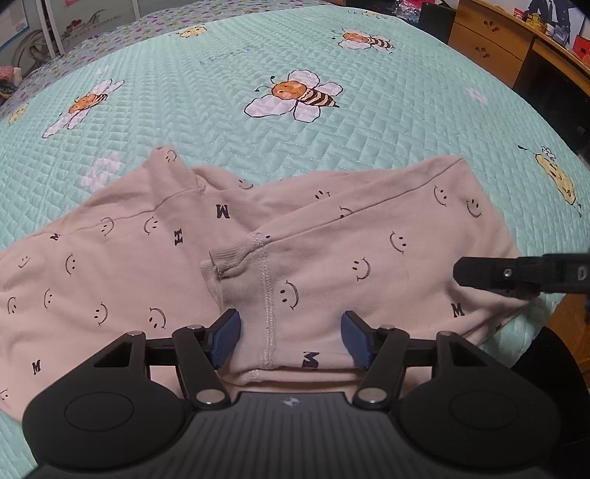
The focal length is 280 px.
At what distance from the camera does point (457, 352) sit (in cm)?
7.8

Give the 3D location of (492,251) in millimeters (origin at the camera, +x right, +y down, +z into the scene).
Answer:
(138, 0, 153)

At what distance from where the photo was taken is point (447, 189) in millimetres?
173

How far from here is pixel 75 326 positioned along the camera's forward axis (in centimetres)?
14.7

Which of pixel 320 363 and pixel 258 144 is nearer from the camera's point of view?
pixel 320 363

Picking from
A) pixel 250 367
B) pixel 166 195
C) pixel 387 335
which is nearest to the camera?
pixel 387 335

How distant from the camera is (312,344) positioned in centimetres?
13.4

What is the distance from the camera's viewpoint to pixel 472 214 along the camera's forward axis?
0.542 feet

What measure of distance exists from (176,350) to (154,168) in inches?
6.40

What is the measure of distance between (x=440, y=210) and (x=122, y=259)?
0.736 feet

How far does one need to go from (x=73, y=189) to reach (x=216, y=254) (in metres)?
0.21

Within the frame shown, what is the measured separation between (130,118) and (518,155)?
503 mm

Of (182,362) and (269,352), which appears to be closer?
(182,362)

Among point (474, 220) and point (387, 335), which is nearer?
point (387, 335)

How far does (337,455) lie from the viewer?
42mm

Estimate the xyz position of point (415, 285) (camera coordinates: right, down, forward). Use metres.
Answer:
(0.071, 0.020, 0.146)

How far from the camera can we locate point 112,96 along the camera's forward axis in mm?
324

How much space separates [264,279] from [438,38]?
141.2 centimetres

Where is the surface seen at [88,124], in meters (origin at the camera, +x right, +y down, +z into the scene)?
(-0.290, -0.181, 0.284)

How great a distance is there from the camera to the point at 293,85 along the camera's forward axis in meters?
0.30

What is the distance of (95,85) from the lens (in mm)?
369

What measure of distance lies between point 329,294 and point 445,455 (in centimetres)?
10.9

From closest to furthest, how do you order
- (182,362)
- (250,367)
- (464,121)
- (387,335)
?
(182,362) < (387,335) < (250,367) < (464,121)
